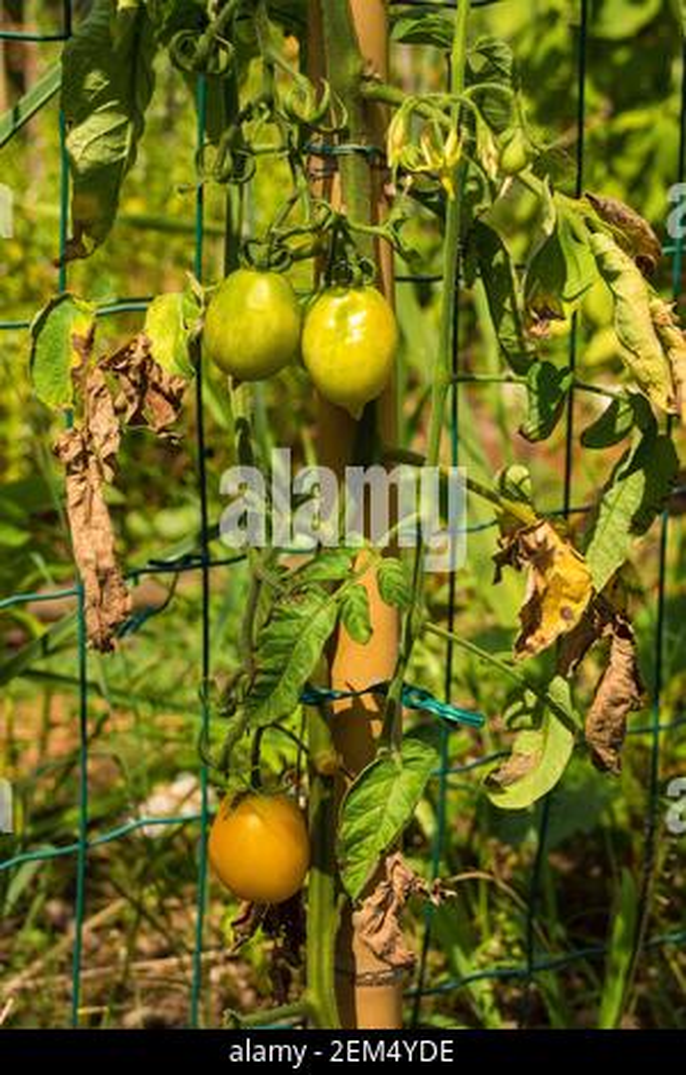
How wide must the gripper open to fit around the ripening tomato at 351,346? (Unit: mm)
Just about 36 millimeters.
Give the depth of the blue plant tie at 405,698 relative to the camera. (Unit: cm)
Estimated at 120 centimeters.
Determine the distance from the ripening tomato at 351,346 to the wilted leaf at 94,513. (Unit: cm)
Looks like 12 centimeters.
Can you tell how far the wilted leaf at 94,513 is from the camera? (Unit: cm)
Close to 111 centimeters.
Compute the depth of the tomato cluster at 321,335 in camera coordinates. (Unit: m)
Approximately 1.08 meters.
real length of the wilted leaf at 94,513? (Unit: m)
0.11 meters end to end.
